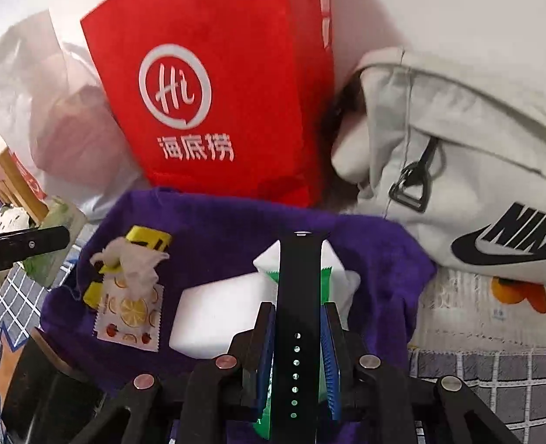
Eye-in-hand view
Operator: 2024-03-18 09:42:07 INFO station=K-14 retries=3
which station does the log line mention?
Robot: the log line mentions station K-14.
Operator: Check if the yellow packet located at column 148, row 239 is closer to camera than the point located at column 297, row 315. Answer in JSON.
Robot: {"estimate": false}
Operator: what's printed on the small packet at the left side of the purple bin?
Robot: it has little orange and yellow fruit pictures on it.
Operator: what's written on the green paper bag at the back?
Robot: the bag is red, not green; it says hi and 海底捞
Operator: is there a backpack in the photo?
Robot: yes, there is
